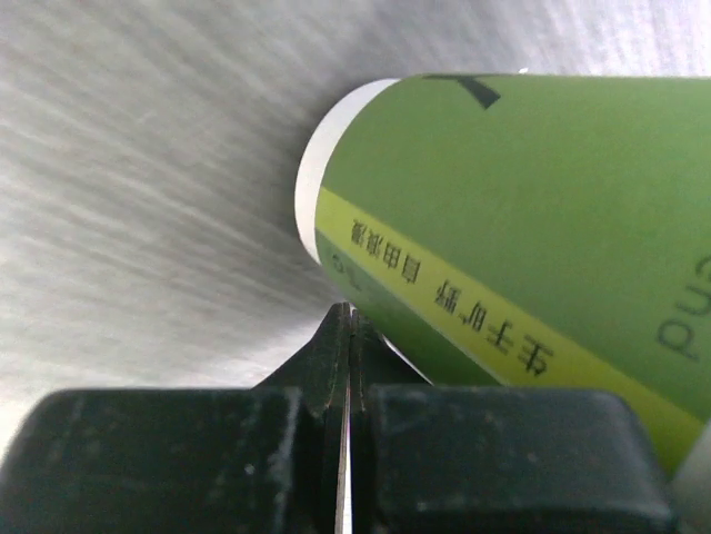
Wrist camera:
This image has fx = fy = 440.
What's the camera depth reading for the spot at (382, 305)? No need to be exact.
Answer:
9 centimeters
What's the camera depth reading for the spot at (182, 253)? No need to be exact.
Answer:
11 centimeters
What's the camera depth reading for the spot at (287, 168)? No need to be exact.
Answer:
12 centimeters
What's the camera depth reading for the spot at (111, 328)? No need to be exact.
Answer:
11 centimeters
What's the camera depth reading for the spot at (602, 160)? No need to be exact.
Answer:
6 centimeters
